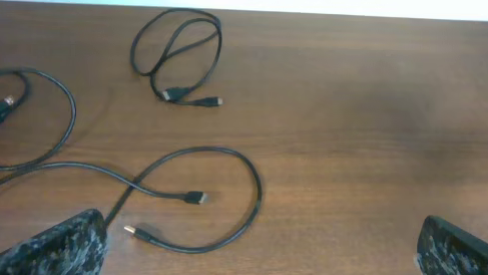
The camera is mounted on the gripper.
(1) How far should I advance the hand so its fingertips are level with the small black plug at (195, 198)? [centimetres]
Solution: About 24.7 cm
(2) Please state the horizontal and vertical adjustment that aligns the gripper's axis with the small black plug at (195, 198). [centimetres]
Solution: Left: 9.1 cm, then down: 19.9 cm
